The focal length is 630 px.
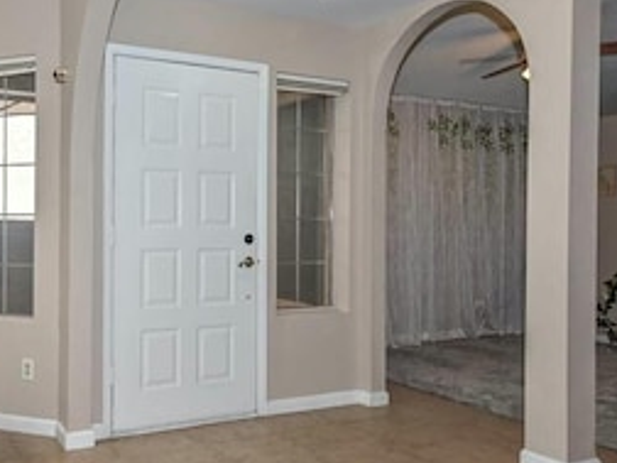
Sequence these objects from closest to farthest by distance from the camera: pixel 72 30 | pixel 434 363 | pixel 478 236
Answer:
pixel 72 30, pixel 434 363, pixel 478 236

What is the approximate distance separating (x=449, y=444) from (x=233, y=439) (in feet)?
3.93

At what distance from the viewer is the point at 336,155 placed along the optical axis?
455cm

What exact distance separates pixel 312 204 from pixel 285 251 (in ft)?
1.31

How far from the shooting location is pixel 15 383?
3.42 metres

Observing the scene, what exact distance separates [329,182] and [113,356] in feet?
6.37

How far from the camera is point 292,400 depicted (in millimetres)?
4267

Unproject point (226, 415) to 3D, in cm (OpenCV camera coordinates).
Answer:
(-55, 115, 396)

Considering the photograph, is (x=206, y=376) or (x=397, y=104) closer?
(x=206, y=376)

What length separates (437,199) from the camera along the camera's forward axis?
7177mm

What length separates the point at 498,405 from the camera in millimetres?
4708

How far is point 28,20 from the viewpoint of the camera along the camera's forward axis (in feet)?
10.9

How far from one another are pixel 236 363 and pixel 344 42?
2277 mm

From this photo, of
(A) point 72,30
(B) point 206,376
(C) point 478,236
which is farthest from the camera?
(C) point 478,236

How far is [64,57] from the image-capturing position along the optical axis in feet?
10.6

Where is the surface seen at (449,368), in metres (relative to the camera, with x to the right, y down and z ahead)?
(1.10, 1.16, 5.82)

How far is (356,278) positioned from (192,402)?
143cm

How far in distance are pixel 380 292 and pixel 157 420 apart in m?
1.76

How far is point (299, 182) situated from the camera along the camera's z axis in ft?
14.5

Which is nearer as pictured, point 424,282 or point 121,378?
point 121,378

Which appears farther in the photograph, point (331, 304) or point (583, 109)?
point (331, 304)

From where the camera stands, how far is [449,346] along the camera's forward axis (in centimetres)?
685

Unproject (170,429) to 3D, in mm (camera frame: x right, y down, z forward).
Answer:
(-853, 1189, 3705)
